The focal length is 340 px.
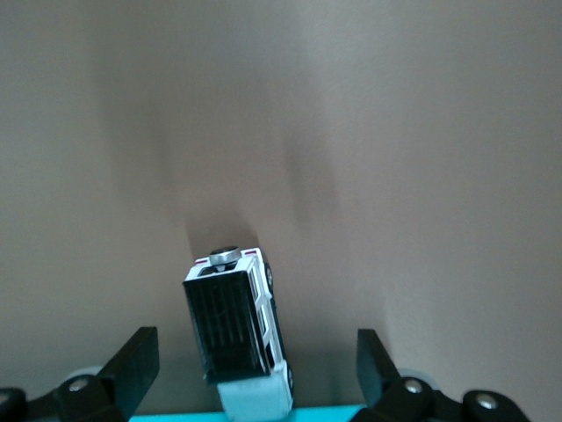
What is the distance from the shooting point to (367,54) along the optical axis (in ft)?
0.79

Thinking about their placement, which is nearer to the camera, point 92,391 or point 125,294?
point 92,391

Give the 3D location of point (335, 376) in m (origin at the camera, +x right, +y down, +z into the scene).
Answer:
(0.041, 0.127, 0.262)

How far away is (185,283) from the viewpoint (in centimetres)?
19.3

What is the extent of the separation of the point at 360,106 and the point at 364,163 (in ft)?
0.13

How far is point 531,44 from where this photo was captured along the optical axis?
0.767 ft

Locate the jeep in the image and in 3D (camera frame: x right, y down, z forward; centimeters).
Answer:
(234, 329), at (-2.7, 6.7, 19.3)

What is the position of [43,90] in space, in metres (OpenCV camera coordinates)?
(-0.182, -0.092, 0.256)

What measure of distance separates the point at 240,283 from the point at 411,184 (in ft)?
0.47

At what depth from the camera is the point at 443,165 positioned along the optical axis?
24.4 cm

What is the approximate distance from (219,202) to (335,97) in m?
0.12

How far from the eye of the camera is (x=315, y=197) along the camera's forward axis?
251 millimetres

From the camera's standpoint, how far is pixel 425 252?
0.25 meters

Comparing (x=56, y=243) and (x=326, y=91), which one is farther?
(x=56, y=243)

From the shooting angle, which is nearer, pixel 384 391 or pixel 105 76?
pixel 384 391

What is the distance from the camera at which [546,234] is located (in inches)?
9.60

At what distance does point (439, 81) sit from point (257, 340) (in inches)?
8.39

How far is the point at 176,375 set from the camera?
26.9 centimetres
